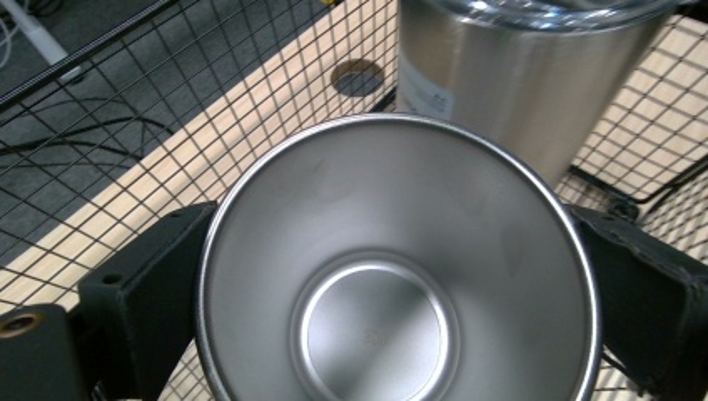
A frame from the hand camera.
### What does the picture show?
It shows a round metal object between black gripper fingers, with a silver metal container behind it in a wire mesh basket.

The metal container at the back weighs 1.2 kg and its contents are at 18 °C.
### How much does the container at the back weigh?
The container at the back weighs 1.2 kg.

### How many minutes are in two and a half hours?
150 minutes

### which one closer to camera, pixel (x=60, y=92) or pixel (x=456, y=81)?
Pixel (x=456, y=81).

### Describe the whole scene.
A round, shiny metal piece with a raised ring in its middle sits between two black gripper fingers. Behind it, a silver metal container stands inside a black wire mesh basket. The basket rests on a light wooden surface, with dark carpet and some cables visible beyond it.

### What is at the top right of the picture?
It is a silver, cylindrical metal container.

